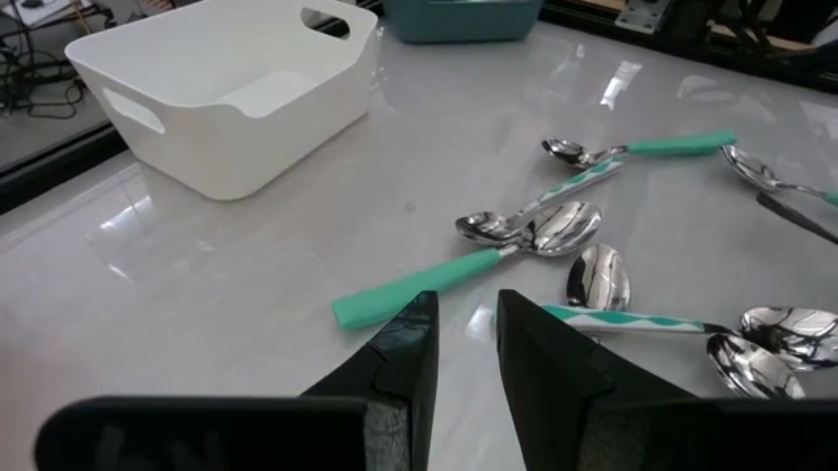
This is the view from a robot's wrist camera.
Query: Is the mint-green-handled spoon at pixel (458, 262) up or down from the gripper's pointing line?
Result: The gripper should go down.
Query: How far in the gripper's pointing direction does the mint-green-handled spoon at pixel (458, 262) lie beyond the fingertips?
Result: 15.0 cm or so.
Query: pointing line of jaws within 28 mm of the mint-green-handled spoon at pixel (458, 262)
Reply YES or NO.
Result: NO
